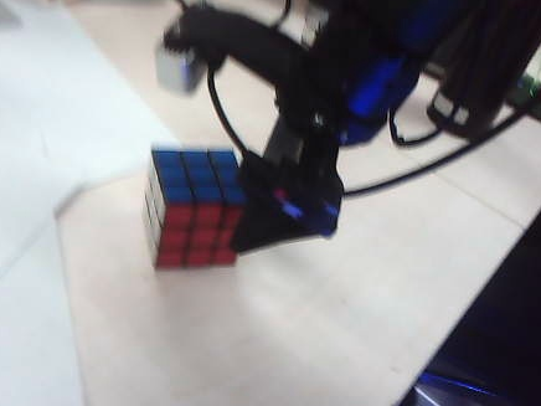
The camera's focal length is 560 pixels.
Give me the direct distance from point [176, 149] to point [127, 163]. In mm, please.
Looks like 91mm.
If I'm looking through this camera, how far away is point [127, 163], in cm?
Depth: 44.0cm.
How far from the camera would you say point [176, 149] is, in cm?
Looks like 36.6cm.
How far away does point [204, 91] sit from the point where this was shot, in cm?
The depth is 56.0cm.
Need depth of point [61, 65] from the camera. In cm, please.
About 52.1cm from the camera.
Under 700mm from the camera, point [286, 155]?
Yes.
